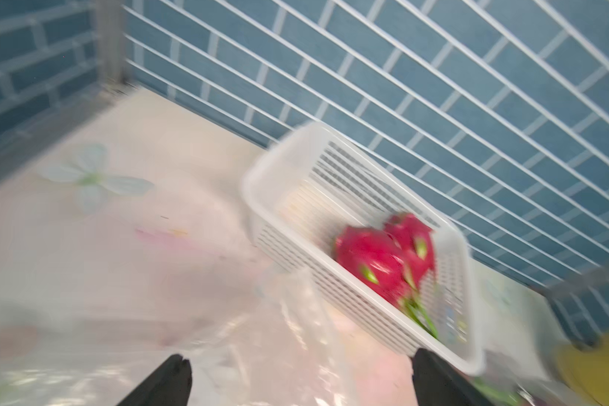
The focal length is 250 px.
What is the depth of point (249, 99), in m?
0.46
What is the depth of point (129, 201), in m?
0.32
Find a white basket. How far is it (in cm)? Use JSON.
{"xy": [315, 186], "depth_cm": 49.7}
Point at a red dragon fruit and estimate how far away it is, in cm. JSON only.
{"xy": [406, 229], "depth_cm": 38.4}
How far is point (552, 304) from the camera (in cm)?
70.1
